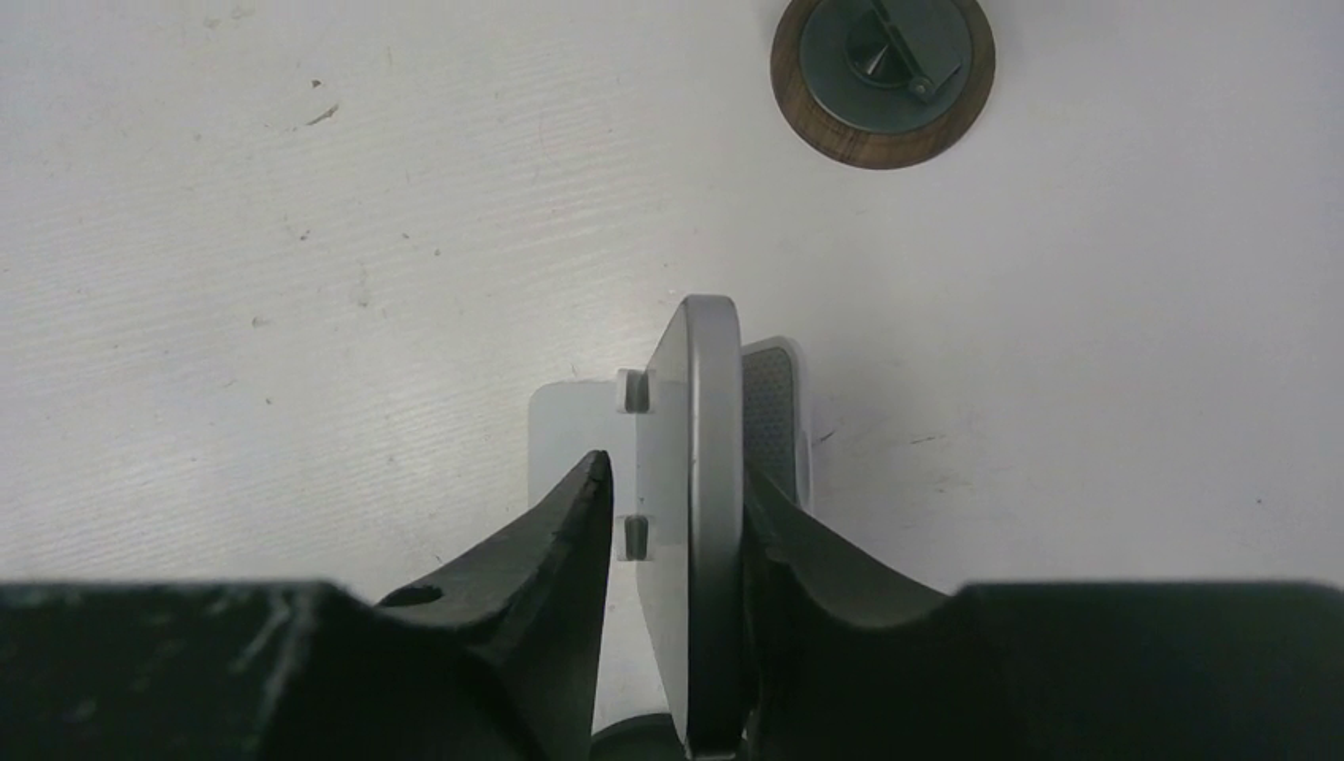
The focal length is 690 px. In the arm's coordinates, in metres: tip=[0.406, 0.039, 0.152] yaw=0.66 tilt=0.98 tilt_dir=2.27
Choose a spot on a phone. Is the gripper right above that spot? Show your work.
Phone: pixel (714, 460)
Where the gripper would land: (667, 468)
Offset right in the image ≈ 0.011 m
Offset up in the image ≈ 0.001 m
Image right, in the arm's axes = (cos(yaw), sin(yaw)) = (cos(0.66), sin(0.66)) = (0.790, 0.613)
Image up, in the arm's axes = (-sin(yaw), cos(yaw)) = (-0.613, 0.790)
Move = offset right · image right + offset up · image up = 0.011 · (0.790, 0.613) + 0.001 · (-0.613, 0.790) = (0.008, 0.008) m
Goal = tip + move = (0.406, 0.039) + (0.008, 0.008) = (0.414, 0.047) m
Length of the move = √(0.008² + 0.008²) = 0.011 m
Lined up (within 0.02 m)? 0.011 < 0.02, so yes
